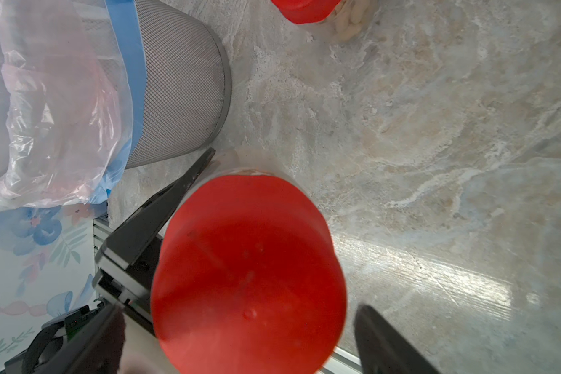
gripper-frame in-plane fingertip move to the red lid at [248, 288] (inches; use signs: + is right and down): (0.0, -0.6)
